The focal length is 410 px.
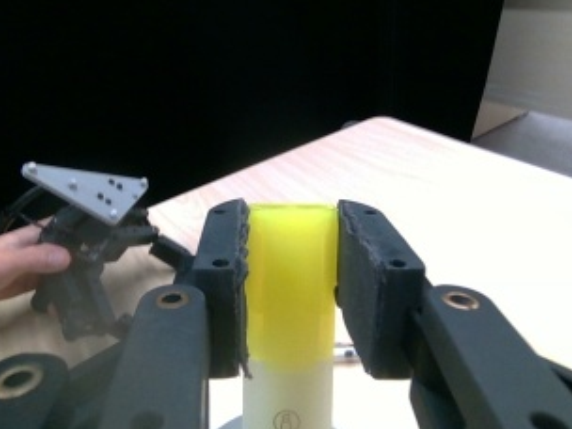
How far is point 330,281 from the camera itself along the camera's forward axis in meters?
0.10

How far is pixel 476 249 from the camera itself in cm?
39.0

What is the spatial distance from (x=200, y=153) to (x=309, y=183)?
482 mm

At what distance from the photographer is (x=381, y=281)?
76mm

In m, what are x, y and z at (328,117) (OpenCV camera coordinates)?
(0.109, -0.255, 1.082)

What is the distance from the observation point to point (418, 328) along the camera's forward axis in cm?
7.4

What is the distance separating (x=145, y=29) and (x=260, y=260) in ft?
2.65

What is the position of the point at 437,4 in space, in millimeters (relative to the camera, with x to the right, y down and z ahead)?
(400, -558, 1106)

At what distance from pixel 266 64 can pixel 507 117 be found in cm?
165.5

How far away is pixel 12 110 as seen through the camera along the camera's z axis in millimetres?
700

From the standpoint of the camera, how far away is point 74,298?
293 mm

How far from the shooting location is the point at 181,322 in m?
0.06

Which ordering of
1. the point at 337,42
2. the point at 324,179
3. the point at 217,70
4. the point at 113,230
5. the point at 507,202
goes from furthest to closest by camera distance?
the point at 337,42 → the point at 217,70 → the point at 324,179 → the point at 507,202 → the point at 113,230

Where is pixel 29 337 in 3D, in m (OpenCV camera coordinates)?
(-0.231, 0.111, 0.351)

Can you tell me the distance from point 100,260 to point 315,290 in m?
0.28

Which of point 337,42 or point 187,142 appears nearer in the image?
point 187,142

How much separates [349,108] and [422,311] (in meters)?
1.08

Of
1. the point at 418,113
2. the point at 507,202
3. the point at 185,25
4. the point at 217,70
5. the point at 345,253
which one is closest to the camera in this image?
the point at 345,253

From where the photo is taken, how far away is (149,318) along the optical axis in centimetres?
6.3

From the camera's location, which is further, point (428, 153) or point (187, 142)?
point (187, 142)

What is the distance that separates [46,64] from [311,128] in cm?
62.1

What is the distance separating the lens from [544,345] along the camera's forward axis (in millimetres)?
301
